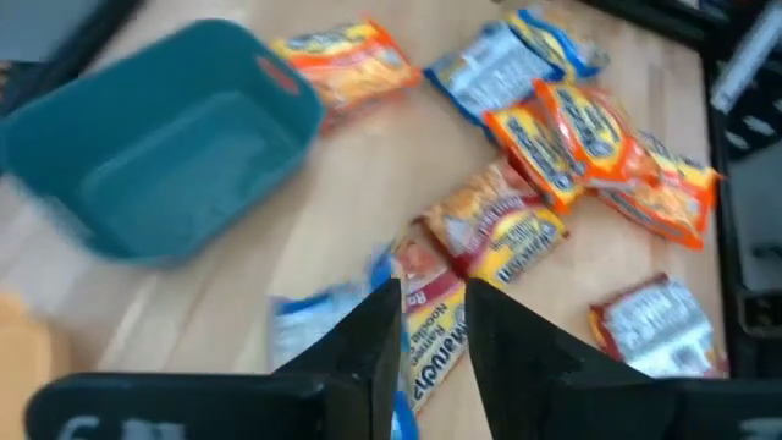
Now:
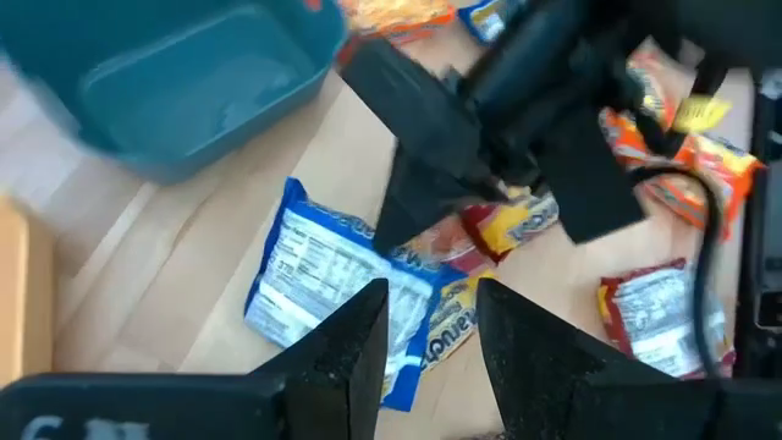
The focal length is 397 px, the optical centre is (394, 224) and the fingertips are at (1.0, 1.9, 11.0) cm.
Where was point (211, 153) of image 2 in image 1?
[209, 237]
